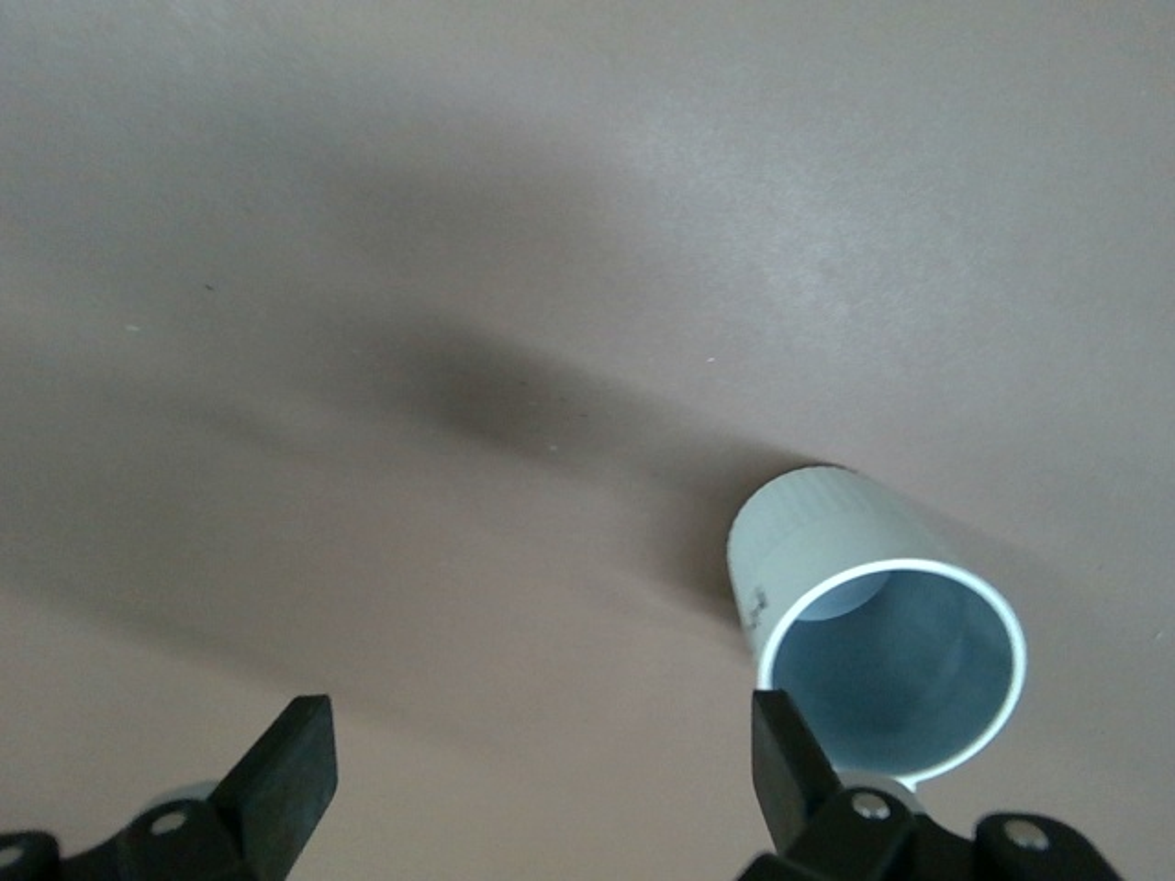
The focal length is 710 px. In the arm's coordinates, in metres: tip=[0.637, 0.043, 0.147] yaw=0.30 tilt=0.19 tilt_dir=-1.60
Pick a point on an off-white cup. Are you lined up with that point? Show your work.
Off-white cup: at (882, 634)
Spot straight below the gripper: (584, 482)
Gap right in the picture ≈ 0.122 m
Gap up in the picture ≈ -0.055 m
Picture right, in the arm's axes = (cos(yaw), sin(yaw)) = (cos(0.30), sin(0.30)) = (0.955, 0.296)
Picture up, in the arm's axes = (-sin(yaw), cos(yaw)) = (-0.296, 0.955)
Move = gap right × picture right + gap up × picture up = 0.122 × (0.955, 0.296) + (-0.055) × (-0.296, 0.955) = (0.133, -0.016) m
New position = tip + move = (0.637, 0.043) + (0.133, -0.016) = (0.770, 0.027) m
Distance to move = √(0.133² + (-0.016)²) = 0.134 m
Lined up (within 0.02 m)? 0.134 ≥ 0.02, so no
